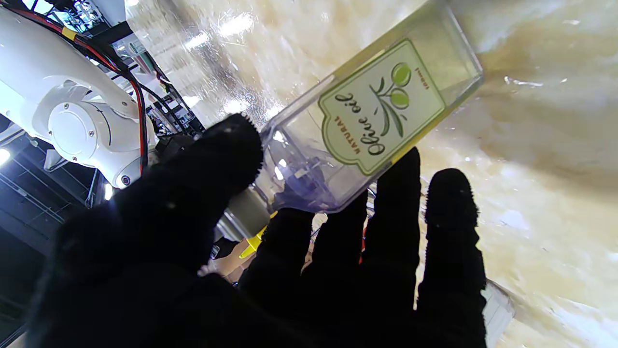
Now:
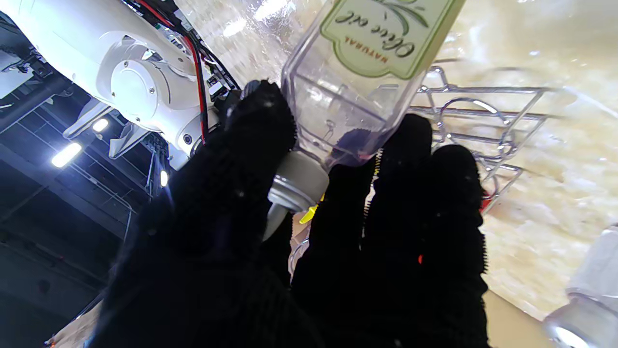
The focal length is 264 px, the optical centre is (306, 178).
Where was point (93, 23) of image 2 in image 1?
[34, 66]
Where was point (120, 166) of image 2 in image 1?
[58, 178]
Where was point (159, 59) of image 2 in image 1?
[101, 102]
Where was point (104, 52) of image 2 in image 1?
[43, 94]
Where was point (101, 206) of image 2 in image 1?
[28, 221]
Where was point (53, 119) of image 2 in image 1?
out of view
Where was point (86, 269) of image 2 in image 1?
[2, 295]
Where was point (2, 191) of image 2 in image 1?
out of view
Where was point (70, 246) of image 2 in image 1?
out of view
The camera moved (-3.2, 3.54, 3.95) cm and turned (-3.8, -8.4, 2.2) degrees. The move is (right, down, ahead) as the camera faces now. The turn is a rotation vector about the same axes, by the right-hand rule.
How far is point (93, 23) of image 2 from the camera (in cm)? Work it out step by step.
Same point in image 1: (34, 66)
Lens distortion: too large to triangulate
Depth by eye ≈ 29.0 cm
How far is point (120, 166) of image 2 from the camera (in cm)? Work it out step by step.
Same point in image 1: (58, 178)
Lens distortion: small
Without the rotation = (58, 178) rotated by (3.8, 8.4, -2.2) degrees = (122, 169)
Disparity in y = 169 - 166 = 3 px, too small to triangulate
Depth by eye ≈ 363.0 cm
